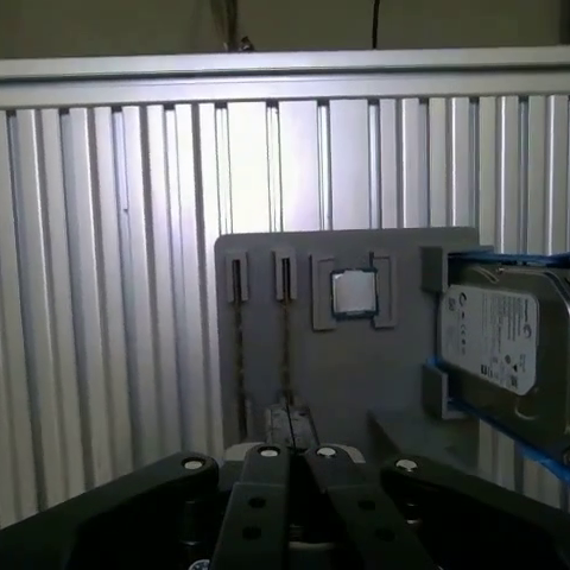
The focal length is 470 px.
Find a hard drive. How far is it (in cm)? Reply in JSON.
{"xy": [513, 358], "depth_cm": 26.9}
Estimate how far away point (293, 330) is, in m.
0.363
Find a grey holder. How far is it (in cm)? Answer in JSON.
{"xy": [347, 380], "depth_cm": 36.9}
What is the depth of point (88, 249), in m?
0.362
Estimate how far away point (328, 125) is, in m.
0.360
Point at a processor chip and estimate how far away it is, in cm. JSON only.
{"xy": [353, 291], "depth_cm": 35.2}
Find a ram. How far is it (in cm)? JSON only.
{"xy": [286, 344], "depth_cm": 36.2}
